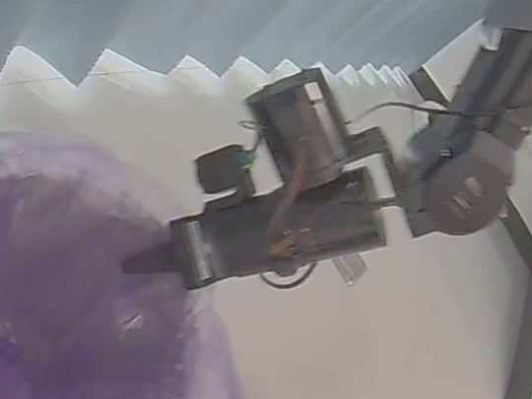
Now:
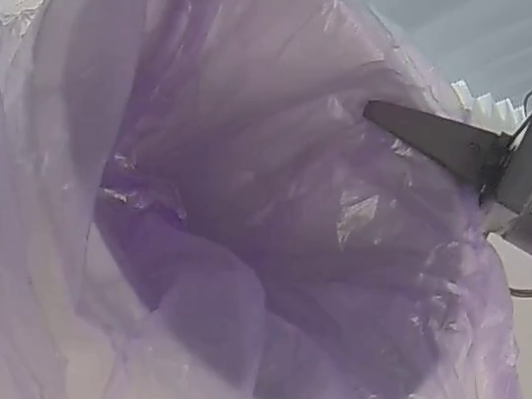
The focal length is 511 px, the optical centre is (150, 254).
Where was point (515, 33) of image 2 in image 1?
[347, 10]
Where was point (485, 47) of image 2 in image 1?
[327, 31]
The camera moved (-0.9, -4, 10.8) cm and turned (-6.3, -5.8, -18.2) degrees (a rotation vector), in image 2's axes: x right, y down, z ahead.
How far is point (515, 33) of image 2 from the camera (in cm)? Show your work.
Match in image 1: (347, 10)
Lens distortion: too large to triangulate
Estimated depth ≈ 87.3 cm
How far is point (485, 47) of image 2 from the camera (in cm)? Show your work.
Match in image 1: (327, 31)
Lens distortion: too large to triangulate
Estimated depth ≈ 94.4 cm
